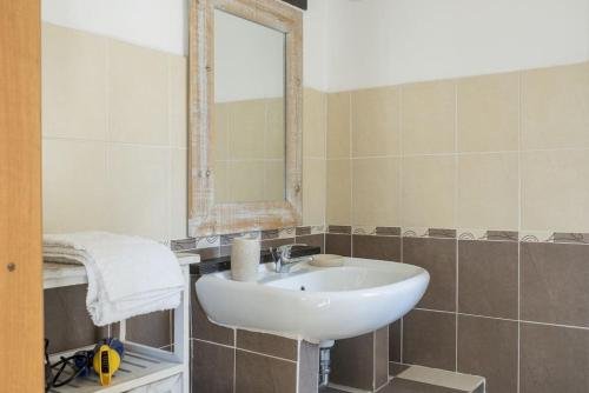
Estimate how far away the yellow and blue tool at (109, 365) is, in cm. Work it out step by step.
Edge pixels: (110, 338), (103, 385)
Actual size across the view ≈ 11.0 cm
Apparent size = √((110 - 103)² + (385 - 338)²) = 48 px
Focal length ≈ 570 px
Distance from the camera = focal length × actual size / apparent size = 570 × 11.0 / 48 = 130.6 cm
